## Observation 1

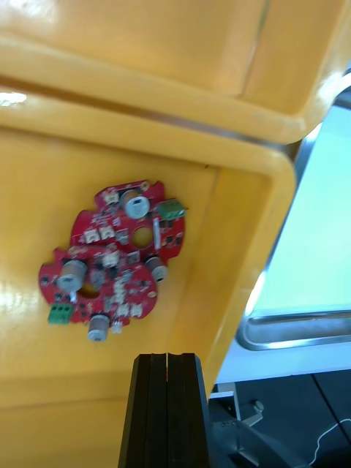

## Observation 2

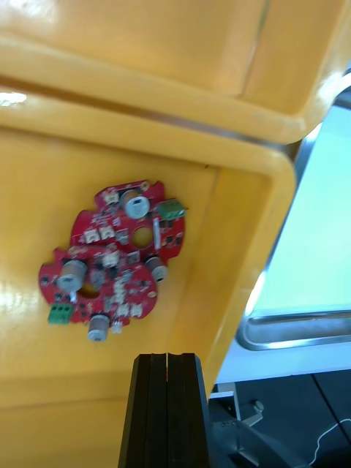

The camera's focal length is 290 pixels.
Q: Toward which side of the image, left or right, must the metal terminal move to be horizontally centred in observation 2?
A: right
